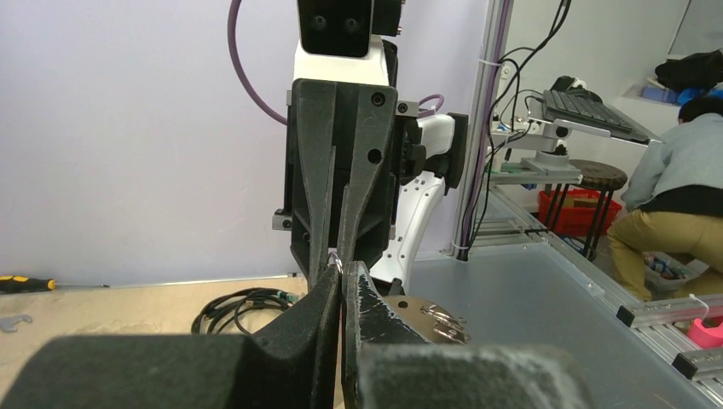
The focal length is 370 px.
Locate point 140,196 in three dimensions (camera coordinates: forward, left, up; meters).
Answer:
(0.683, 0.426, 0.021)

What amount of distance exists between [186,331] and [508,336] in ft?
1.772

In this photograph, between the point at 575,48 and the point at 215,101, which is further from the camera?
the point at 575,48

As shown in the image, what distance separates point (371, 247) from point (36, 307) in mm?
731

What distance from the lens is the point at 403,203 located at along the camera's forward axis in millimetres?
554

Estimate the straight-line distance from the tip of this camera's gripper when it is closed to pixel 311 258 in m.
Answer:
0.026

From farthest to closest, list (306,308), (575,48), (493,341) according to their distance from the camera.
(575,48) > (493,341) > (306,308)

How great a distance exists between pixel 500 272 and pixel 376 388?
0.830 meters

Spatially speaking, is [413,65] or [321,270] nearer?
[321,270]

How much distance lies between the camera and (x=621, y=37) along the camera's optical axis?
2.459 meters

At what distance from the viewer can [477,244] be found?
0.896 metres

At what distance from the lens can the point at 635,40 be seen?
248.7cm

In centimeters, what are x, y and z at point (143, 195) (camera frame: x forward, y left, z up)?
(68.3, 42.0, 2.3)

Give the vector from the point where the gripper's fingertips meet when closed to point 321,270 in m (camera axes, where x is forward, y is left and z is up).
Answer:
(0.015, 0.013, -0.004)

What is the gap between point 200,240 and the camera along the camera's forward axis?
74.2 cm

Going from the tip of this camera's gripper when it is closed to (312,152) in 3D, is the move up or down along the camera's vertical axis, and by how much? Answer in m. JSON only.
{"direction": "up", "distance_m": 0.053}

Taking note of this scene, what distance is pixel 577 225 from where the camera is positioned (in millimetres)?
2569

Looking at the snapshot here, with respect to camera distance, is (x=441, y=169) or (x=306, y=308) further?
(x=441, y=169)

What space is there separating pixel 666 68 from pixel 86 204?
3.455m

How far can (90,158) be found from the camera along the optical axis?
2.096 ft

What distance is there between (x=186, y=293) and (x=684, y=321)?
0.935m

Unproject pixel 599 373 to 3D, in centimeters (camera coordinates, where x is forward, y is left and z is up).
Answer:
(55.8, -35.8, -25.6)

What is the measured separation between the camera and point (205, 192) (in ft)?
2.302

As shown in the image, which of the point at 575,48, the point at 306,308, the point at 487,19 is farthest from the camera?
the point at 575,48

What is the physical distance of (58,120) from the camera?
60.5 cm

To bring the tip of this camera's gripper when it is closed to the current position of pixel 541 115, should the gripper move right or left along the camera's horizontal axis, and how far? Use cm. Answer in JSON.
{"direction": "right", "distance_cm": 28.9}

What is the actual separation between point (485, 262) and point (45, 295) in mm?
873
